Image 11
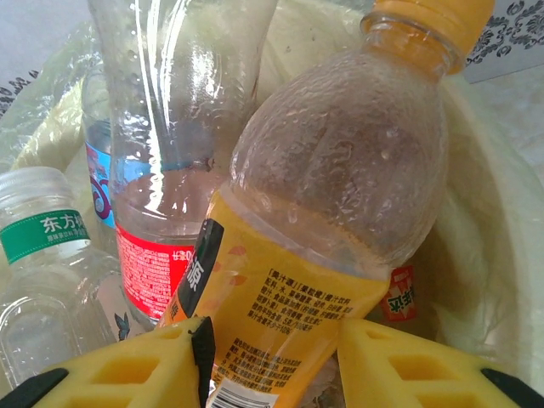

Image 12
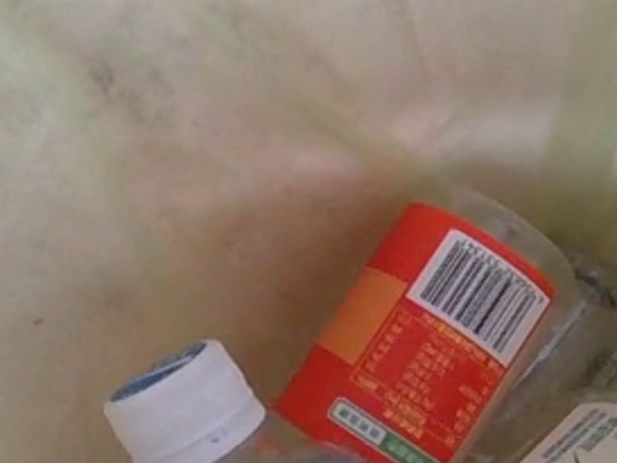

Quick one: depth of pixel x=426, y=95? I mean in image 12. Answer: It's 23.2 cm away.
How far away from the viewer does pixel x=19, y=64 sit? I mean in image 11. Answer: Roughly 35.5 cm.
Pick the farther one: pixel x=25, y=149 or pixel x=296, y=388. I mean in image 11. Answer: I'd go with pixel x=25, y=149.
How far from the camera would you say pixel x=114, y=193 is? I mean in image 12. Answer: Close to 19.8 cm.
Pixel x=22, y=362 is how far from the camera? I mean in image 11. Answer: I'd say 15.6 cm.
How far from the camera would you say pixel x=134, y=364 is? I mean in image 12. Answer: The depth is 22.2 cm.
